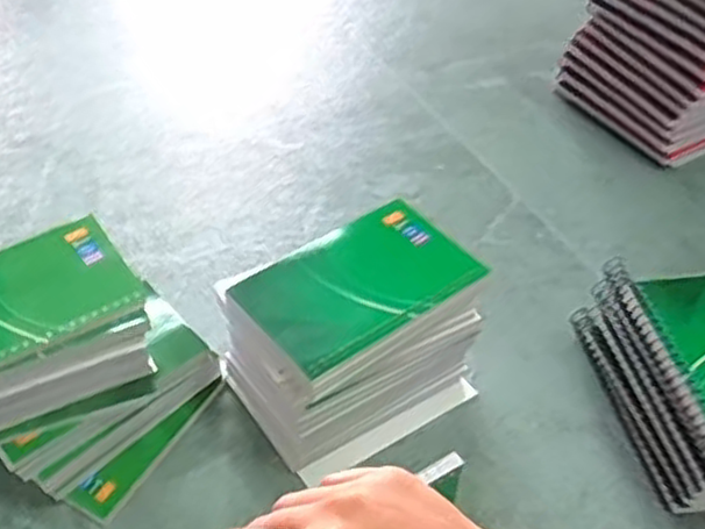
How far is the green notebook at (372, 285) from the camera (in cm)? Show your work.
Edges: (275, 349), (447, 236)
Real size ≈ 11.6 cm
Size in the image = √((447 - 275)² + (349 - 236)²) = 206 px
Focal length ≈ 830 px
Distance = focal length · real size / size in the image = 830 · 11.6 / 206 = 46.7 cm
